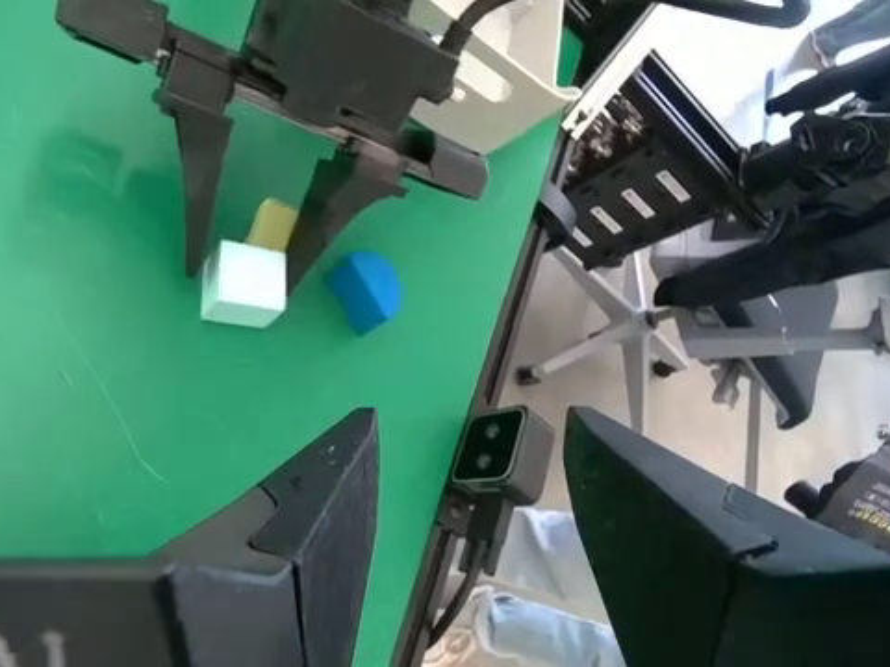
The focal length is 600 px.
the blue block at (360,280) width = 32 mm
